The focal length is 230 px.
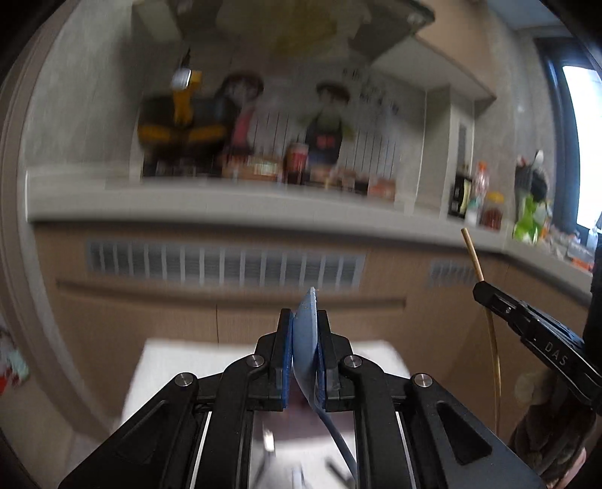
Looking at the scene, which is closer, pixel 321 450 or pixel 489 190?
pixel 321 450

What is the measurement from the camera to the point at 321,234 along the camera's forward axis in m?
0.424

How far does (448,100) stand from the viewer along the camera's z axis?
0.768m

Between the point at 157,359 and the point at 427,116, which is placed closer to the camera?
the point at 157,359

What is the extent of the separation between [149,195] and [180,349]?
31.5 centimetres

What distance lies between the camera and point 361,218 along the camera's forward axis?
1.326 feet

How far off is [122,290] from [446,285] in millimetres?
792

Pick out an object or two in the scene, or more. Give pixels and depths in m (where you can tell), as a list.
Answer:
- blue plastic spoon (306, 350)
- grey counter (226, 211): 0.349 m

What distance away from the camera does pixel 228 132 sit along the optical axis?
0.539 meters

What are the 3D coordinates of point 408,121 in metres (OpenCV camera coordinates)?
(0.543, -0.675, 0.942)

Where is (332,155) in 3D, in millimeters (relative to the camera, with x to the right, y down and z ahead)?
(134, -427, 932)

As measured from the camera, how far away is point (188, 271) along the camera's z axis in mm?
387

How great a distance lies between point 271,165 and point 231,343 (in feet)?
2.316

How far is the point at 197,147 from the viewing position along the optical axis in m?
0.490

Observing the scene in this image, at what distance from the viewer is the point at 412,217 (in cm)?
42.9

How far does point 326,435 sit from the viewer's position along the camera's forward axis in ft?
0.877

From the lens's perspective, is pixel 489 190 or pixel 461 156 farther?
pixel 461 156
